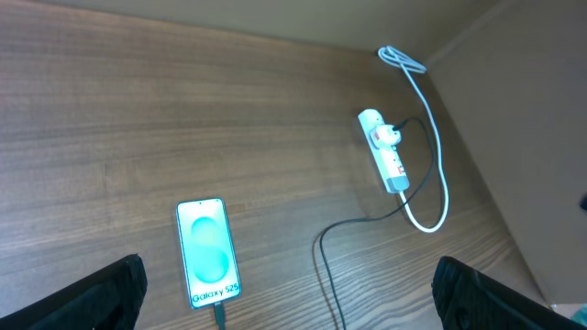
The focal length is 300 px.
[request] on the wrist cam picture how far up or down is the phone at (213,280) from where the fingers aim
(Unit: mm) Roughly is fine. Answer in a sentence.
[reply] The gripper-frame vertical offset from the gripper line to the phone comes out to 250 millimeters down.
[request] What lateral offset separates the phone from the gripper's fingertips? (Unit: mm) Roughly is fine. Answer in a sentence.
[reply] To line the gripper up with the phone, it needs to move 112 millimeters left.
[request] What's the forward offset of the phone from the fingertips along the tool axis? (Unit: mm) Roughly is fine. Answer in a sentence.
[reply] Looking down the gripper's axis, the fingertips are behind the phone by 227 millimeters.
